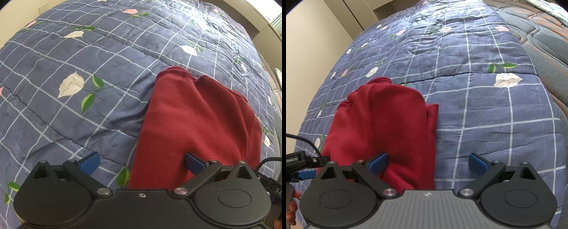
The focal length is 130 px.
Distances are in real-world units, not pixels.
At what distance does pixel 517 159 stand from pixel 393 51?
0.428 metres

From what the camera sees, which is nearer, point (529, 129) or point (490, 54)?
point (529, 129)

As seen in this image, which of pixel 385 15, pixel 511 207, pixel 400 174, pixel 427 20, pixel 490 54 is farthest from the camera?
pixel 385 15

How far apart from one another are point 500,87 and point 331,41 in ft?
6.396

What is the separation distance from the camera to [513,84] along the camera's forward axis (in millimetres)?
179

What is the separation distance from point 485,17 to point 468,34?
0.484ft

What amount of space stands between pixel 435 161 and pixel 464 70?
16.8cm

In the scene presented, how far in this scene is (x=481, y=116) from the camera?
0.570 feet

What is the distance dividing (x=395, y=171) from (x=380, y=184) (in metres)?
0.073

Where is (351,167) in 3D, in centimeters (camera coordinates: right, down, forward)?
(-5.3, 3.7, 7.7)

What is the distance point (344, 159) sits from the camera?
0.152 metres

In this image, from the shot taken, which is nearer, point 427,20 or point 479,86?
point 479,86

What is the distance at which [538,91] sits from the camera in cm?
15.2

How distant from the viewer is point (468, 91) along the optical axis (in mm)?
202

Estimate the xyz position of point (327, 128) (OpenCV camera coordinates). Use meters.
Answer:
(-0.301, 0.036, 0.316)

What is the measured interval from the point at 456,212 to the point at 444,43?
342mm

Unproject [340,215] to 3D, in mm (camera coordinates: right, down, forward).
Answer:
(-35, 39, 32)

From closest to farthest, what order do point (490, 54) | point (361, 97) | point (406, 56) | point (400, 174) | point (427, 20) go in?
1. point (400, 174)
2. point (361, 97)
3. point (490, 54)
4. point (406, 56)
5. point (427, 20)

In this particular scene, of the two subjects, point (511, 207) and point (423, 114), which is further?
point (423, 114)

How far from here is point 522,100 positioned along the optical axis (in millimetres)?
158

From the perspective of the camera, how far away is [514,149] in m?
0.133

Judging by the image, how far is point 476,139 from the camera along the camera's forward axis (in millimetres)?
160

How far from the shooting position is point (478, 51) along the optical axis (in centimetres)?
24.5
